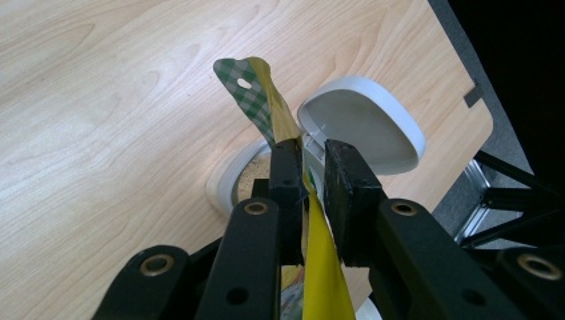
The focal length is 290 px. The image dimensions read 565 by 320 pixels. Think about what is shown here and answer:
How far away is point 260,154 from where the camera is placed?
8.46 inches

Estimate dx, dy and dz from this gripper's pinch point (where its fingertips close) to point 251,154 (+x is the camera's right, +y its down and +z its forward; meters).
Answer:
(-0.032, -0.006, 0.095)

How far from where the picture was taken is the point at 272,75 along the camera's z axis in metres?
0.323

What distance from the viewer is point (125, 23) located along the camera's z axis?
26.8cm

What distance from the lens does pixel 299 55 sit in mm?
337

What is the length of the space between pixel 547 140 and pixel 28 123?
1.581 meters

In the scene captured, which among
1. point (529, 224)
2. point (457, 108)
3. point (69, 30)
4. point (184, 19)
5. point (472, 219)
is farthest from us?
point (472, 219)

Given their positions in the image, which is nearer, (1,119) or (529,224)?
(1,119)

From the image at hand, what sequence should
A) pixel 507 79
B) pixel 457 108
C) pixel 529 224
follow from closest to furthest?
1. pixel 457 108
2. pixel 507 79
3. pixel 529 224

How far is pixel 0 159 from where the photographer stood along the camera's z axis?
0.229 m

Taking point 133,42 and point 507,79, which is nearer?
point 133,42

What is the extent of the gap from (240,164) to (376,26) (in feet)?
0.976

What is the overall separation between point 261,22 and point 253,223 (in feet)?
0.998

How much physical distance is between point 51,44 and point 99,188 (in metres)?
0.129

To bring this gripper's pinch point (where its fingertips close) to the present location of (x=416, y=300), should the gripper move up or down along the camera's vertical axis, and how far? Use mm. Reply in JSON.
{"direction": "down", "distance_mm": 25}

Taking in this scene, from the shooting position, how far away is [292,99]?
0.331 m

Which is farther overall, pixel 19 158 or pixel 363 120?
pixel 19 158

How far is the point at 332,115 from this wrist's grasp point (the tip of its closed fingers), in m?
0.083

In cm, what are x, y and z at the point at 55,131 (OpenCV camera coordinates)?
(-19.2, -2.4, 24.3)

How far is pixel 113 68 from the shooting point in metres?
0.262

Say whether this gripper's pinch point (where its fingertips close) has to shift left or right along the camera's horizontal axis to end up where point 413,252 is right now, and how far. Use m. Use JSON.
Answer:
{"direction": "right", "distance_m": 0.017}

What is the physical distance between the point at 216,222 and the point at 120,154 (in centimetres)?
10.9

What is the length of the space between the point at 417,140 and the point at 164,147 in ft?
0.724

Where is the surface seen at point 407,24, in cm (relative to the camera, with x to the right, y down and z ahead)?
(17.5, -19.1, 40.5)

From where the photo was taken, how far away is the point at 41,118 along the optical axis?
240mm

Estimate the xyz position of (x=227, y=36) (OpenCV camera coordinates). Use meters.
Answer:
(-0.059, -0.131, 0.305)

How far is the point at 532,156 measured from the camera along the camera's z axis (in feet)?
4.170
